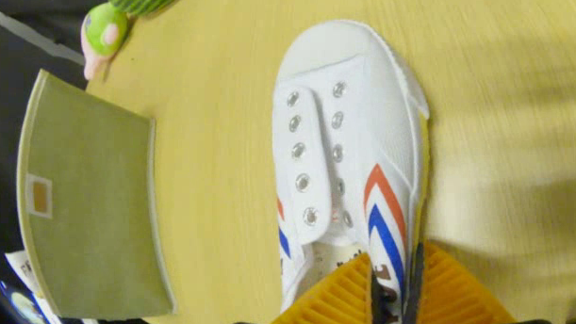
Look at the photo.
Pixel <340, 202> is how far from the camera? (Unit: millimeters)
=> About 153mm
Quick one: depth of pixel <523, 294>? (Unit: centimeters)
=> About 12.5cm
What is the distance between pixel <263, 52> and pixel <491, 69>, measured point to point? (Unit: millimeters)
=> About 209mm
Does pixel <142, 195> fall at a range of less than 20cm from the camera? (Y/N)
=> N
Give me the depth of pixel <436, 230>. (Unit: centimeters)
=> About 16.3cm
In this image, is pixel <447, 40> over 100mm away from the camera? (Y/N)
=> Y
